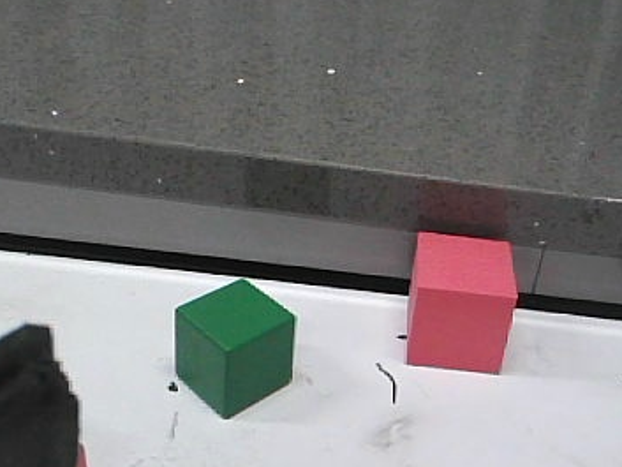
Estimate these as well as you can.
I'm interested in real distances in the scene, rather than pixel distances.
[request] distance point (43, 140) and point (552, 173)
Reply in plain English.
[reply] I'd say 12.8 in.
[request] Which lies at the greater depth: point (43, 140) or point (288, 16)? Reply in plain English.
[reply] I think point (288, 16).
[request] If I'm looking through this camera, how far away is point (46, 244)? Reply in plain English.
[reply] Looks like 24.1 in.
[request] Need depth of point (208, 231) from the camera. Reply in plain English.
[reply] Its depth is about 23.2 in.
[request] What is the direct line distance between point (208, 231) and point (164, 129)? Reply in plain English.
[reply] approx 2.9 in
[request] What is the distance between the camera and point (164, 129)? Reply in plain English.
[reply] It's about 22.3 in away.
